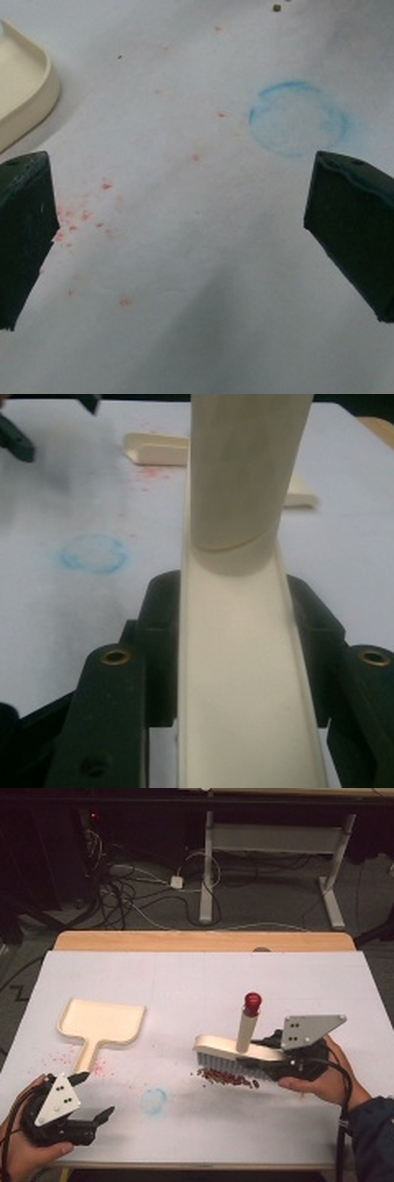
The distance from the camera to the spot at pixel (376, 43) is 19.9 cm.
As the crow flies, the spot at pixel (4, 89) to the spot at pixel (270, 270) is 19.9 cm.
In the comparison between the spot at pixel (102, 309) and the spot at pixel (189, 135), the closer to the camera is the spot at pixel (102, 309).
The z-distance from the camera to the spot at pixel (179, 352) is 13.1 cm.
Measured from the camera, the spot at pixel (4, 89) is 22.1 cm away.
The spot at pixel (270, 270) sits 14.3 cm from the camera.
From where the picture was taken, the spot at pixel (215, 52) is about 21.2 cm away.
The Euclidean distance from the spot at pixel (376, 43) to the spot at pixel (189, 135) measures 11.3 cm.
